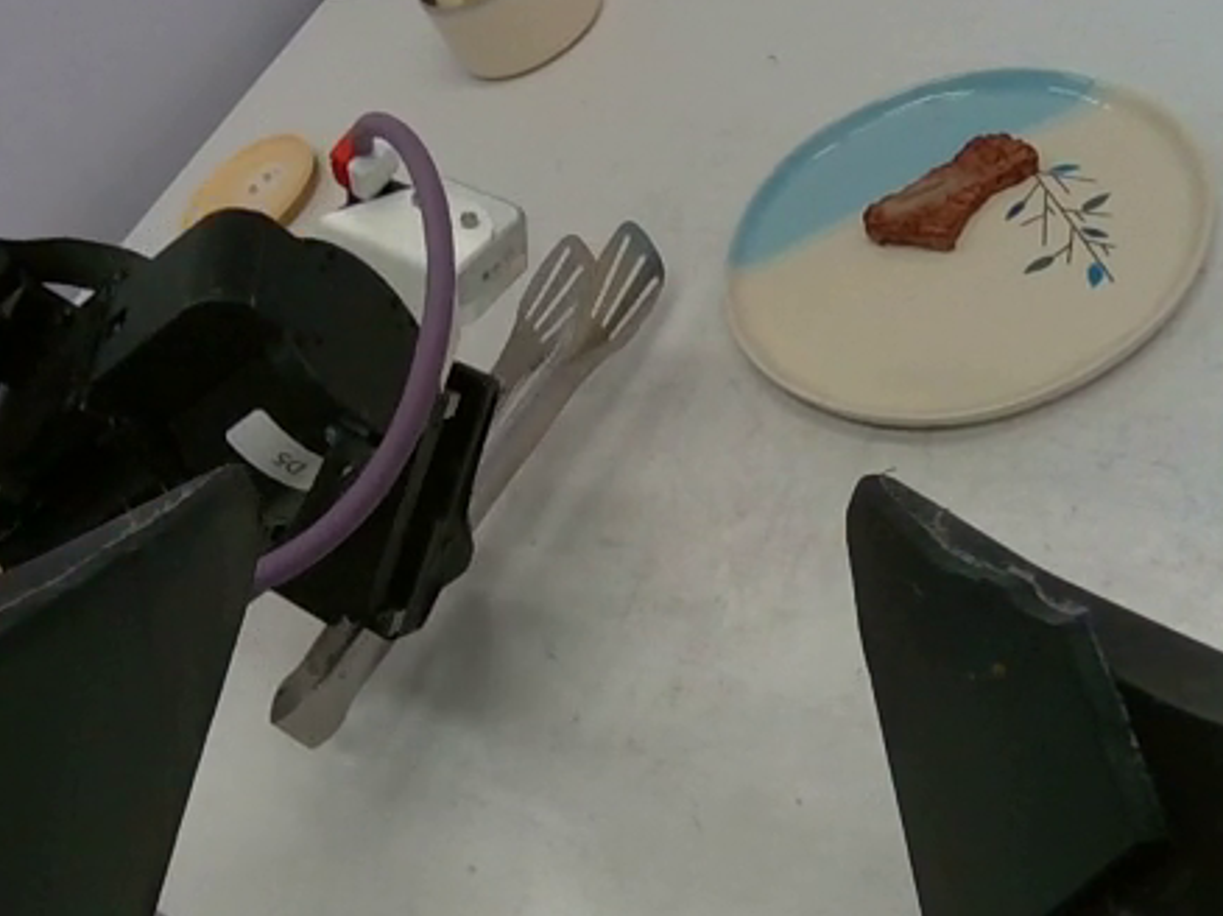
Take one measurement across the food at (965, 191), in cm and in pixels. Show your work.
Physical size ≈ 7.8 cm
Edge pixels: (884, 244), (1032, 149)
Size in the image = √((1032 − 884)² + (244 − 149)²) = 176 px
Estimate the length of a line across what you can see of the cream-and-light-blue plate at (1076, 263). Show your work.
Physical size ≈ 20.6 cm
Edge pixels: (739, 337), (1198, 160)
Size in the image = √((1198 − 739)² + (337 − 160)²) = 492 px
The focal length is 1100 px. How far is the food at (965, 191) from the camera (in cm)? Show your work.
Distance from the camera = focal length × physical size ÷ size in the image = 1100 × 7.8 ÷ 176 = 48.8 cm
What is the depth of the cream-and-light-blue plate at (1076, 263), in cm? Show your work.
Distance from the camera = focal length × physical size ÷ size in the image = 1100 × 20.6 ÷ 492 = 46.1 cm
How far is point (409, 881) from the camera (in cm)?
41.2
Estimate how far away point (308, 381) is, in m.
0.253
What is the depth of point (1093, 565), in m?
0.376
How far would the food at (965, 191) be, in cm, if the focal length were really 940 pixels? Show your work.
Distance from the camera = focal length × physical size ÷ size in the image = 940 × 7.8 ÷ 176 = 41.7 cm
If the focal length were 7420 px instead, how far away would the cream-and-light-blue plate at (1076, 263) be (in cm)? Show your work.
Distance from the camera = focal length × physical size ÷ size in the image = 7420 × 20.6 ÷ 492 = 310.7 cm
